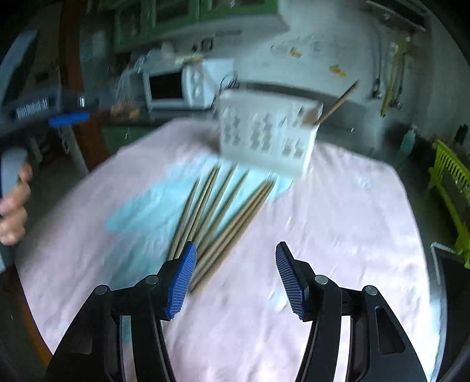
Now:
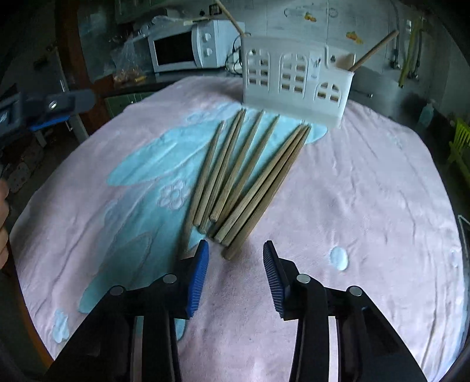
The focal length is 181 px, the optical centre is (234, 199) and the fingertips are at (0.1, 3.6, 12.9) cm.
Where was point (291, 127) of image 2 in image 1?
[257, 184]
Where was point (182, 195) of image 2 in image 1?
[163, 248]
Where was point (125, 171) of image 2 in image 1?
[119, 220]
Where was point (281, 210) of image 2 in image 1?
[235, 263]
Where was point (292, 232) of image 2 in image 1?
[241, 281]
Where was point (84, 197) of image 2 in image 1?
[87, 237]
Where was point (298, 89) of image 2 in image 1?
[266, 146]
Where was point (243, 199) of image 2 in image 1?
[206, 252]
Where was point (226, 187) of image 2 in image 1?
[195, 243]
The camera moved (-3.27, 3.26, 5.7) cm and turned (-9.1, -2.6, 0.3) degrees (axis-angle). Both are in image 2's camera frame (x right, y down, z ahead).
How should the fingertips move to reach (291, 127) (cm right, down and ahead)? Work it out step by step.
Match in image 1: (257, 184)
Lens distortion: too large to triangulate
Depth by eye: about 25.9 cm
Right of the camera: about 9.0 cm
Down from the camera: about -11.4 cm
From the fingertips = (right, down, depth) - fingertips = (9.0, -11.4, 25.9) - (0.1, 3.6, 12.9) = (8.9, -15.0, 13.0) cm
Between the fingers? no
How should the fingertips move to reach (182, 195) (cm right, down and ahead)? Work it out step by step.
Match in image 1: (163, 248)
Lens distortion: too large to triangulate
Depth by eye: about 18.3 cm
Right of the camera = (x - centre x) * depth / focal length = (182 - 234) * 18.3 / 181 = -5.3 cm
Down from the camera = (y - centre y) * depth / focal length = (195 - 199) * 18.3 / 181 = -0.4 cm
From the fingertips = (right, down, depth) - fingertips = (-5.3, -0.4, 18.3) - (0.1, 3.6, 12.9) = (-5.4, -4.0, 5.4) cm
Between the fingers? no
